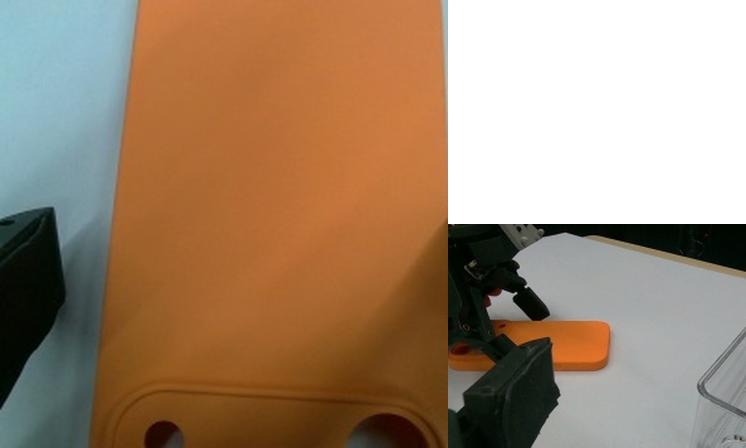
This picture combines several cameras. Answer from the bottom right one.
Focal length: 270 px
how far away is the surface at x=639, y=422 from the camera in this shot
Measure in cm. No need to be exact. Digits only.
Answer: 21
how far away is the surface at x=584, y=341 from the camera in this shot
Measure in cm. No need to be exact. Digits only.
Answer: 28
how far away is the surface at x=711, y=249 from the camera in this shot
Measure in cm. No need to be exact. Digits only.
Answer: 196
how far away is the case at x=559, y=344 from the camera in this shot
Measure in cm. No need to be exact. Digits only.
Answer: 28
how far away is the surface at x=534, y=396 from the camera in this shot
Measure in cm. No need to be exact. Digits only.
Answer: 8
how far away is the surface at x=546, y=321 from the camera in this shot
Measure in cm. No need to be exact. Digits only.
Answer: 32
